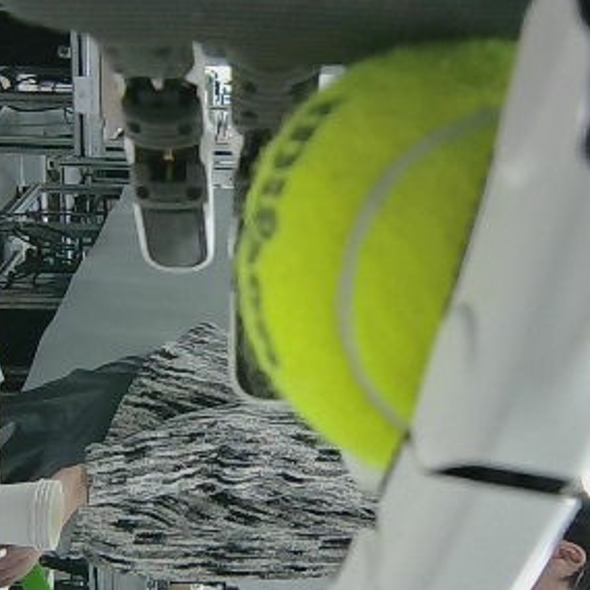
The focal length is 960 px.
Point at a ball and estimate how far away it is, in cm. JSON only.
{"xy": [444, 257], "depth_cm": 9.9}
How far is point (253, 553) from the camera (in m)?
1.827
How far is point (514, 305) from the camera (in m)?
0.086
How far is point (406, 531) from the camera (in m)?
0.103
